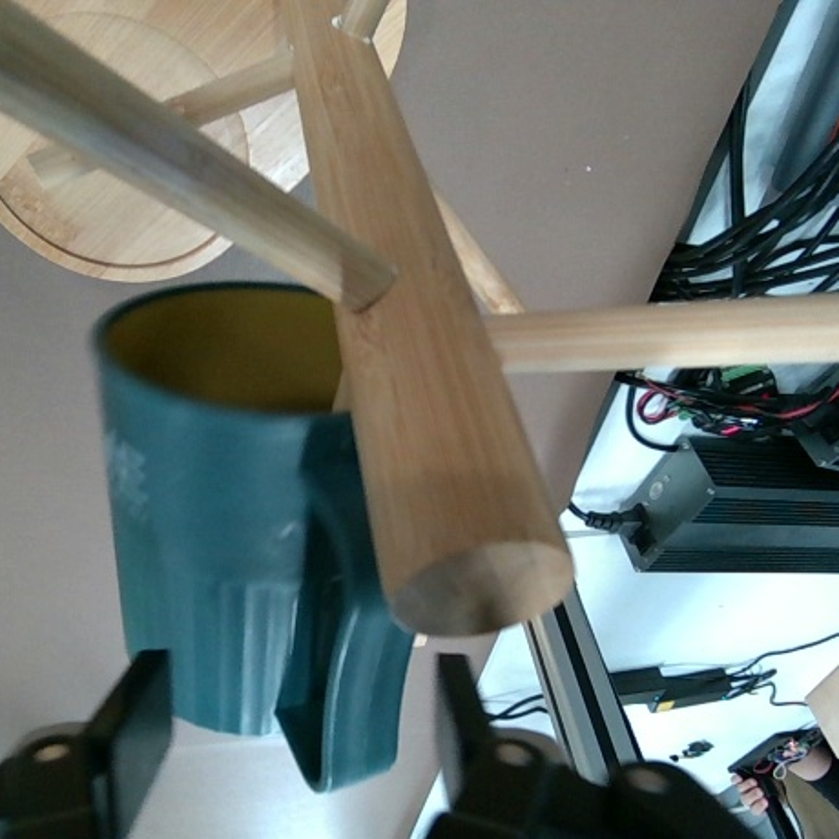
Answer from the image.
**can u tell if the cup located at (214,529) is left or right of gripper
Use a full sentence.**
To center on the cup located at (214,529), the arm must translate left.

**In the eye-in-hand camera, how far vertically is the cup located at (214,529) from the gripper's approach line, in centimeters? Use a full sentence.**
The TCP, moving up or down in the tool frame to center on the cup located at (214,529), needs to go 5.0cm up.

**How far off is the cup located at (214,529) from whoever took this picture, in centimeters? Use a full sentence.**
The distance between the camera and the cup located at (214,529) comes out to 13.0cm.

